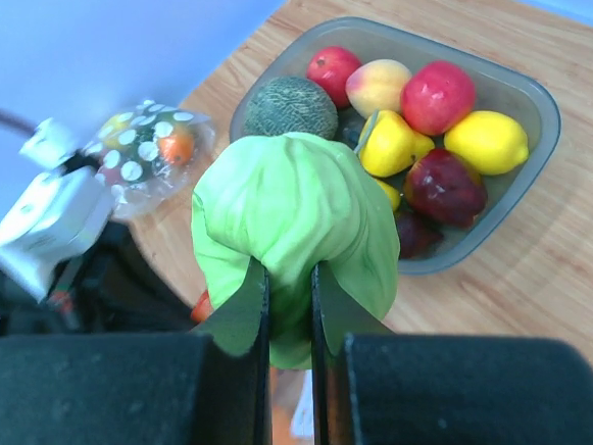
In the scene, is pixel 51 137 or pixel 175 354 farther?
pixel 51 137

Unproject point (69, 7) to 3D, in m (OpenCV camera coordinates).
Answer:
(-0.341, -0.323, 0.581)

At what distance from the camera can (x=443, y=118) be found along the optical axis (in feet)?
1.37

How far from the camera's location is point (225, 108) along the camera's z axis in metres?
0.66

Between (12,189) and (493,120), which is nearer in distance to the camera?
(493,120)

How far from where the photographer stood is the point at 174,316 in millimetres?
290

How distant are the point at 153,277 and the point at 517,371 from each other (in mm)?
279

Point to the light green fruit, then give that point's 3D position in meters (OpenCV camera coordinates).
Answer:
(294, 209), at (-0.001, -0.004, 0.127)

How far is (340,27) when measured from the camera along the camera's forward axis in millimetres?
528

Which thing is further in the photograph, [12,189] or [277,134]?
[12,189]

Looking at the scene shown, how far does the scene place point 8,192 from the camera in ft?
2.27

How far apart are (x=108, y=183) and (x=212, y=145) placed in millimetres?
166

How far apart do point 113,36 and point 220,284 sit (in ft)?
2.13

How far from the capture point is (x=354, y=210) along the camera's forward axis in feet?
0.44

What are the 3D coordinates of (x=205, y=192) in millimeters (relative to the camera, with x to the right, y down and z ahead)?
(-33, -11, 143)

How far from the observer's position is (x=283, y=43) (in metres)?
0.67

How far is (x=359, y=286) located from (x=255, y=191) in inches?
1.92

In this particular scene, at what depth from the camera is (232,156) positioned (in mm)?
144
